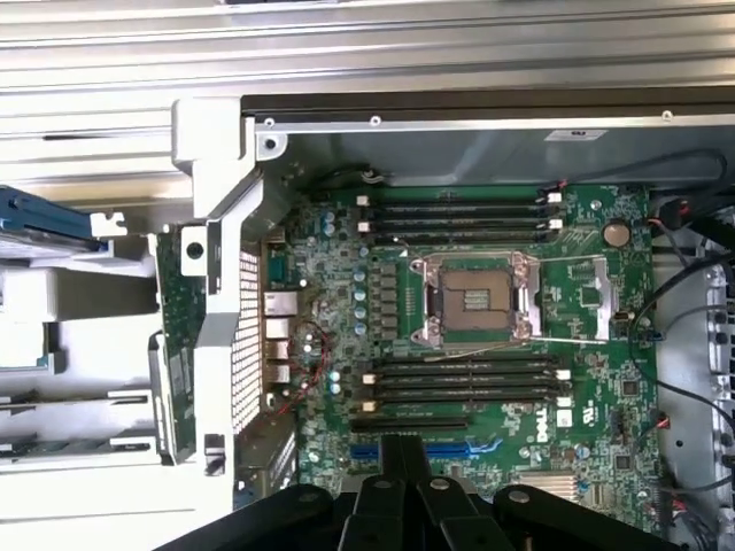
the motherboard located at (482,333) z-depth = 36 cm.
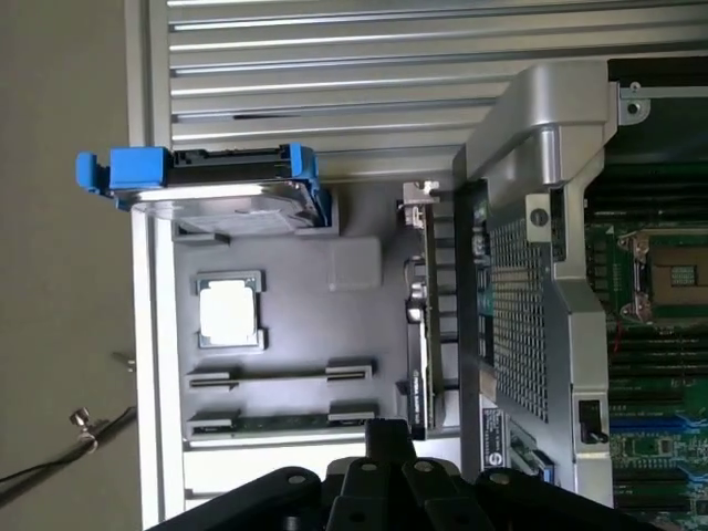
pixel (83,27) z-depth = 123 cm.
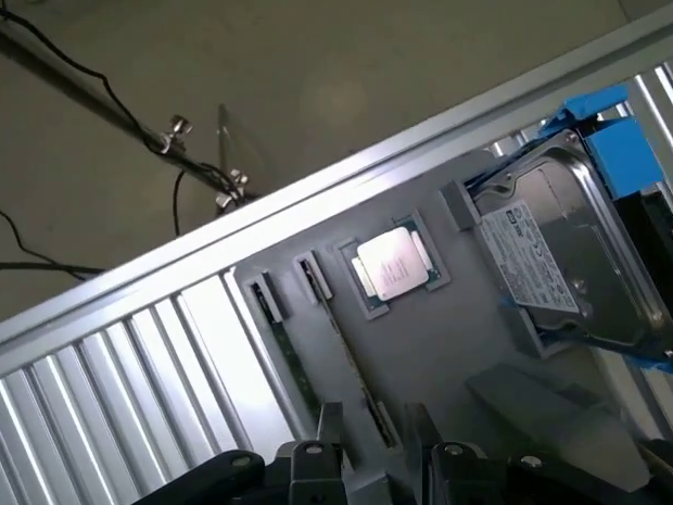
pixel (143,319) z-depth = 31 cm.
